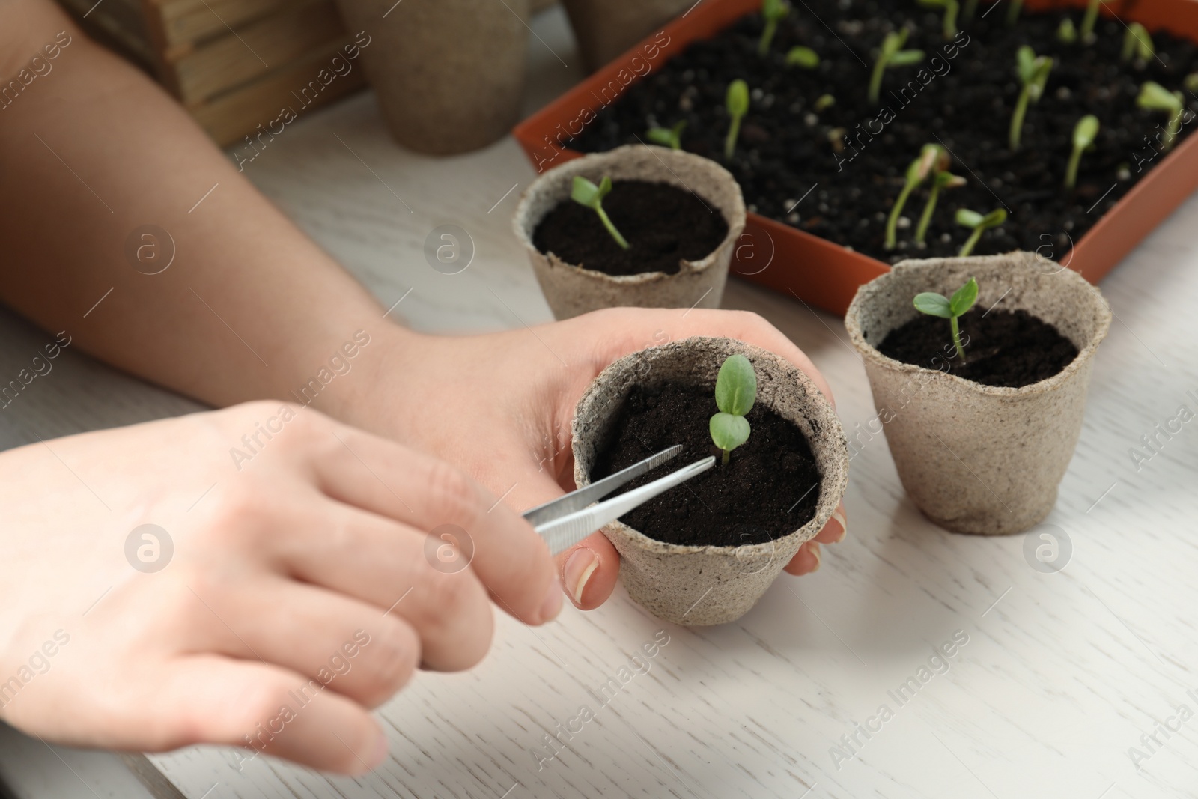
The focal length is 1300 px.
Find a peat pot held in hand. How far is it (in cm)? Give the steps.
Location: (722, 502)
Endpoints: (680, 341), (743, 615)
Size in pixels = √((743 − 680)² + (615 − 341)²) = 281 px
Physical size ≈ 7.9 cm
Depth = focal length × physical size / size in pixels = 1300 × 7.9 / 281 = 36.5 cm
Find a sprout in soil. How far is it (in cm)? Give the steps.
Location: (734, 403)
Endpoints: (725, 465), (740, 355)
Size in pixels = √((740 − 725)² + (465 − 355)²) = 111 px
Physical size ≈ 3.1 cm
Depth = focal length × physical size / size in pixels = 1300 × 3.1 / 111 = 36.3 cm
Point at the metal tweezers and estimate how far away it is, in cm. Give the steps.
Location: (593, 517)
Endpoints: (538, 533), (713, 457)
Size in pixels = √((713 − 538)² + (533 − 457)²) = 191 px
Physical size ≈ 4.6 cm
Depth = focal length × physical size / size in pixels = 1300 × 4.6 / 191 = 31.3 cm
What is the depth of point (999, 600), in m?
0.395
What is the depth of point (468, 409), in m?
0.389
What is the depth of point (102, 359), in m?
0.488
